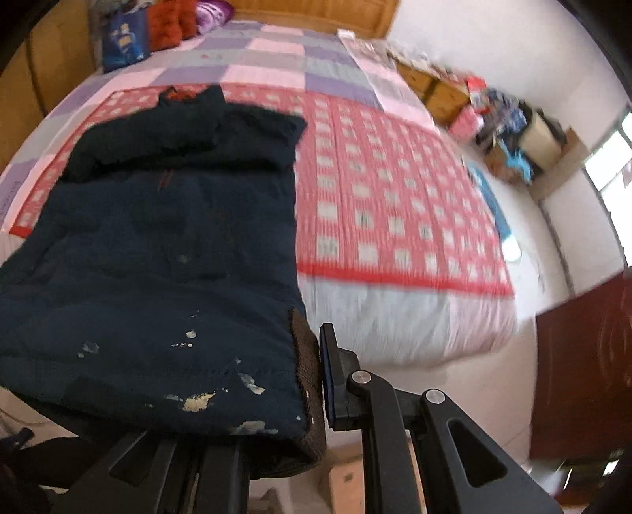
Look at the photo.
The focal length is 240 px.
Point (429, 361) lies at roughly 47.4 cm from the camera.
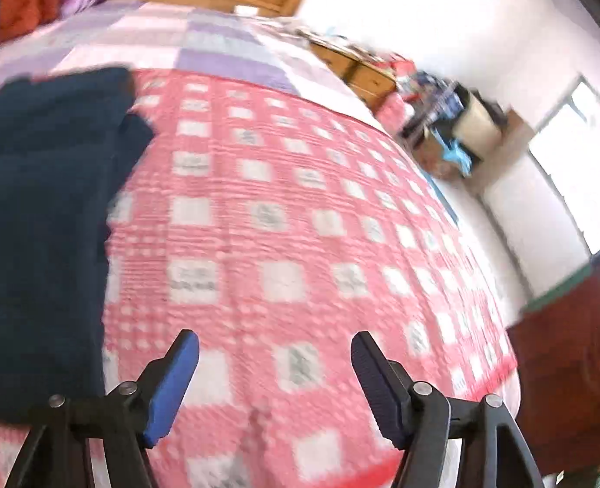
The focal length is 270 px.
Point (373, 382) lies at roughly 8.5 cm from the camera.
